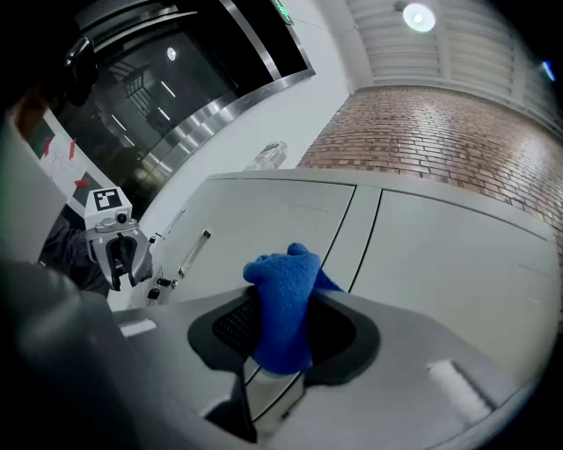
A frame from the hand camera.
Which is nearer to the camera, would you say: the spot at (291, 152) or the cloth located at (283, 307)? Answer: the cloth located at (283, 307)
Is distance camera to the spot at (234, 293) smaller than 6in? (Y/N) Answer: Y
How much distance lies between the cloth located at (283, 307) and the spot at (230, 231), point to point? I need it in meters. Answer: ~0.173m
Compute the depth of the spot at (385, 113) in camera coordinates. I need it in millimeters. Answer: ~980mm
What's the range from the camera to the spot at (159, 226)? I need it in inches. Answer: ~17.5in
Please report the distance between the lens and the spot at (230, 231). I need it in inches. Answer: ~8.6in
